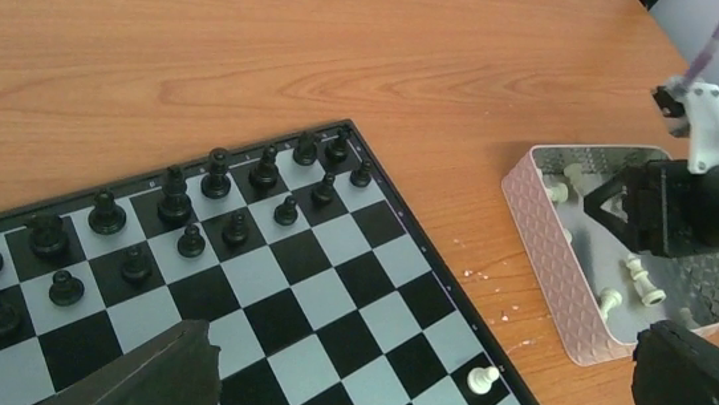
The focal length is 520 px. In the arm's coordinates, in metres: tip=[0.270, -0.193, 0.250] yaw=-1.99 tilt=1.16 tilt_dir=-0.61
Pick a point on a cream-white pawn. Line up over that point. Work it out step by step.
Cream-white pawn: at (482, 377)
Going straight down, the gripper lands: below the picture
Error right in the picture: about 0.122 m
Error up in the picture: about 0.070 m
Picture right, in the arm's axes = (cos(yaw), sin(yaw)) = (cos(-1.99), sin(-1.99)) = (-0.407, -0.913)
Picture up, in the arm's axes = (-sin(yaw), cos(yaw)) = (0.913, -0.407)
Move = error right * picture right + error up * picture up = 0.122 * (-0.407, -0.913) + 0.070 * (0.913, -0.407) = (0.014, -0.140) m
Target = tip + move = (0.270, -0.193) + (0.014, -0.140) = (0.284, -0.333) m
Distance to move = sqrt(0.014^2 + (-0.140)^2) = 0.141 m
Lined up already (within 0.02 m)? 0.141 >= 0.02, so no
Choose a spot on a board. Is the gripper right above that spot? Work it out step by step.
Board: at (346, 329)
Going straight down, the gripper lands: below the picture
Error right in the picture: about 0.036 m
Error up in the picture: about 0.092 m
Picture right, in the arm's axes = (cos(yaw), sin(yaw)) = (cos(-1.99), sin(-1.99)) = (-0.407, -0.913)
Picture up, in the arm's axes = (-sin(yaw), cos(yaw)) = (0.913, -0.407)
Move = error right * picture right + error up * picture up = 0.036 * (-0.407, -0.913) + 0.092 * (0.913, -0.407) = (0.069, -0.070) m
Target = tip + move = (0.270, -0.193) + (0.069, -0.070) = (0.339, -0.263) m
Distance to move = sqrt(0.069^2 + (-0.070)^2) = 0.098 m
Lined up (within 0.02 m)? 0.098 >= 0.02, so no
